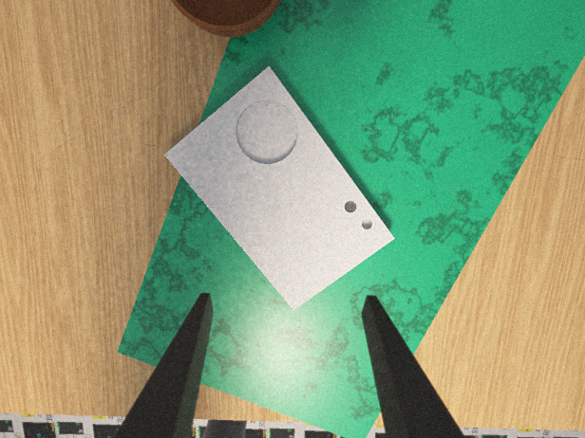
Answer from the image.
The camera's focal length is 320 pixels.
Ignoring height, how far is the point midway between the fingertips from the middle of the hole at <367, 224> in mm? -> 72 millimetres
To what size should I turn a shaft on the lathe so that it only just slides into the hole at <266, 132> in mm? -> 53 millimetres
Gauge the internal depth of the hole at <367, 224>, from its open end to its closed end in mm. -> 6 millimetres
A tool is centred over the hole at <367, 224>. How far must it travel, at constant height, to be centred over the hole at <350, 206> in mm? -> 22 millimetres
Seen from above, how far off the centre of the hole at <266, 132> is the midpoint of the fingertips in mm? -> 83 millimetres
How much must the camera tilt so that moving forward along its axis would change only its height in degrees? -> 10°
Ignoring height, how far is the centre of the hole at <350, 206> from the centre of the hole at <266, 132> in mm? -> 98 millimetres
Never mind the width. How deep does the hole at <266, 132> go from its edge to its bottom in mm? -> 5 millimetres
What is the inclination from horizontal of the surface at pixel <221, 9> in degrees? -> 0°
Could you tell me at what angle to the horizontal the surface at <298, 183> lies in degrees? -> 0°
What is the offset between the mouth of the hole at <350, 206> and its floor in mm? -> 11 millimetres
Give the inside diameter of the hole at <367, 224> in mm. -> 9 millimetres
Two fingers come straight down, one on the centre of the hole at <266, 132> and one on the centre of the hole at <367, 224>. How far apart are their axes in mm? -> 120 millimetres
